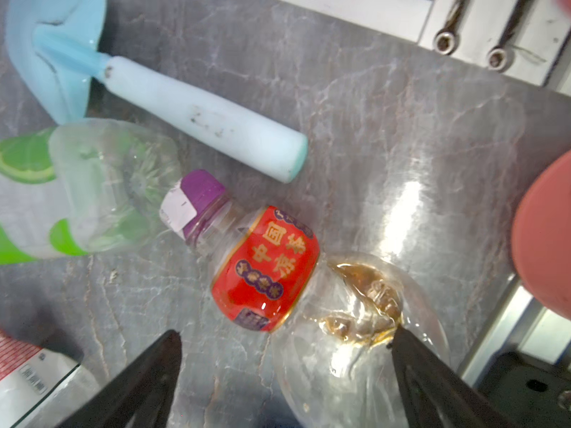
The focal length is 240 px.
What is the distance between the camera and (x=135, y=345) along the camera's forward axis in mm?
185

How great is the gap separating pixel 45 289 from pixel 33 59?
0.153 metres

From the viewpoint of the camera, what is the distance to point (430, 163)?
5.02 inches

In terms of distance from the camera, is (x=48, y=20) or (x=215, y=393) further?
(x=215, y=393)

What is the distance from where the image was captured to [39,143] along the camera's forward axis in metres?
0.099

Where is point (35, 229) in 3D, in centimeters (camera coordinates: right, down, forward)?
(-11.0, 0.6, 10.6)

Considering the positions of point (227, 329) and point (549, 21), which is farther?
point (227, 329)

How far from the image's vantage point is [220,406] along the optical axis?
18.7 cm

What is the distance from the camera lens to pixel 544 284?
4.60 inches

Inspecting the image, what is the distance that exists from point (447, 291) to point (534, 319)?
5.1 centimetres

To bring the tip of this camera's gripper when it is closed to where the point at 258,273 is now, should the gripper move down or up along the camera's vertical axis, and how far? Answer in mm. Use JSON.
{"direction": "up", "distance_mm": 24}

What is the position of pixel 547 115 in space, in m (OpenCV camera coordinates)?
(0.128, -0.046, 0.115)

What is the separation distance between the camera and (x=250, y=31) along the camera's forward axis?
0.125 meters

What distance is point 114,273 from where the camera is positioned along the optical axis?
0.173 meters

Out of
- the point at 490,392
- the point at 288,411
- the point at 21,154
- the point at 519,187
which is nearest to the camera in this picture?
the point at 21,154

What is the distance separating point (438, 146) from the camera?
0.411 feet

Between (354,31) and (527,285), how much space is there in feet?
0.510

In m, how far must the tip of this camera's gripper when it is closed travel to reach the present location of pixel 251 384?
0.109

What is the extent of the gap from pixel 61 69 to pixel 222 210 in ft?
0.342

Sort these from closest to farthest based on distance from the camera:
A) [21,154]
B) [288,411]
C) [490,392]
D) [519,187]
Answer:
[21,154]
[519,187]
[490,392]
[288,411]

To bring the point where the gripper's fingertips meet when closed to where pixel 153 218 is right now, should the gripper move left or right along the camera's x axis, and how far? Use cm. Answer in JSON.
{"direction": "left", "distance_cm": 6.7}

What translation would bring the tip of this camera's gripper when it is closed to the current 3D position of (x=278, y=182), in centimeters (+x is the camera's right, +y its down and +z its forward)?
(-0.3, -6.5, 4.5)

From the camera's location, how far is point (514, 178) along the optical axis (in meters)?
0.123

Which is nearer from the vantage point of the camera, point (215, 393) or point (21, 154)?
point (21, 154)

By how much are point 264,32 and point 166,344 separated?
0.470 feet

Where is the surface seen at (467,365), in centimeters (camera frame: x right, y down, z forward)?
(11.2, 8.7, 15.0)

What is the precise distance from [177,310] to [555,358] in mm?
237
